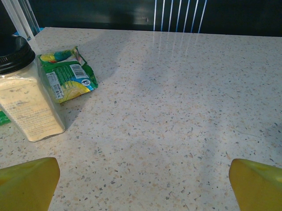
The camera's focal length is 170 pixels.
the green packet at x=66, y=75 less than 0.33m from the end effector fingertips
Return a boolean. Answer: True
